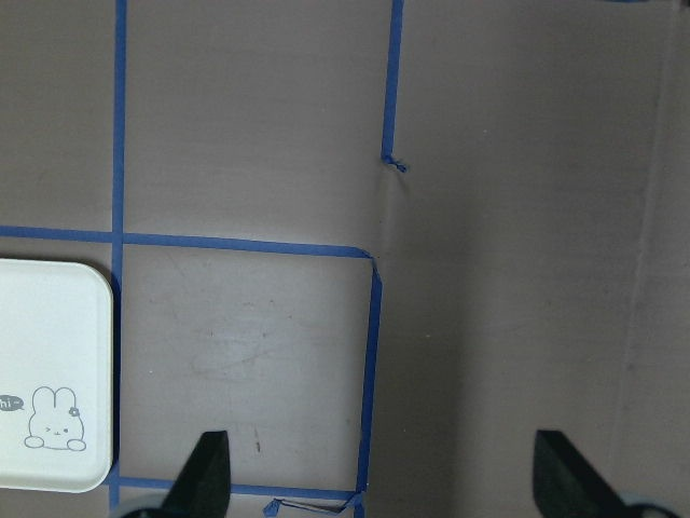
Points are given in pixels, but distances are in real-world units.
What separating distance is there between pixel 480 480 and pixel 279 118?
392 millimetres

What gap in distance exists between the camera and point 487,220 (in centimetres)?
45.6

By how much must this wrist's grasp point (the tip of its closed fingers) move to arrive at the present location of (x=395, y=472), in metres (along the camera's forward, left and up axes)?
(0.325, -0.034, -0.147)

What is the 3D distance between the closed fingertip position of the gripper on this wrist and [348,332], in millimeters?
309

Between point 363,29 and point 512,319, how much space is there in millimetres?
294

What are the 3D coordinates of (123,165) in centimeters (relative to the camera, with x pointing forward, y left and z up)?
(45.1, 20.2, 8.6)

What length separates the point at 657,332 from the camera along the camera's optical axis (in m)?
0.469

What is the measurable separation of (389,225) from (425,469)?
24.0cm

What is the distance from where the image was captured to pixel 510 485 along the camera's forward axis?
1.597ft

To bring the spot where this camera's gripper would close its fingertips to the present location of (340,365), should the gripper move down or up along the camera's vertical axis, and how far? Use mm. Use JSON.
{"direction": "down", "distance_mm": 41}

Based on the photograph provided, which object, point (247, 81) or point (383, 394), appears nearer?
point (247, 81)

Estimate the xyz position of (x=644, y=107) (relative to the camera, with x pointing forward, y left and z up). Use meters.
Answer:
(0.445, -0.264, 0.137)

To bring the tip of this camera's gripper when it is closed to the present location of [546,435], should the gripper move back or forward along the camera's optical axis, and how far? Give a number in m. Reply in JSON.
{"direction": "back", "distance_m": 0.020}

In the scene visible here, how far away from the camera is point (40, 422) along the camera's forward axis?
478mm

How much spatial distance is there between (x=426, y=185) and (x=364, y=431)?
240 millimetres

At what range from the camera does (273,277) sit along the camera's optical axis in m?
0.463

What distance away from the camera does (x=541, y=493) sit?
0.140 meters

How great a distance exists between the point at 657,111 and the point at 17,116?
1.874 ft

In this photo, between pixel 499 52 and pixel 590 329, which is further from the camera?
pixel 590 329

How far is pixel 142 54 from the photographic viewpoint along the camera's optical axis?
0.439m

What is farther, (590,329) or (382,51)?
(590,329)

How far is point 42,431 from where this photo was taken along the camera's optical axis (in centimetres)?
47.9

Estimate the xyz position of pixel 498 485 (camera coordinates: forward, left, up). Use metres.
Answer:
(0.487, -0.147, -0.218)

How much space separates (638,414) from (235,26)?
518mm

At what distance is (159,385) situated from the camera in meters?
0.475
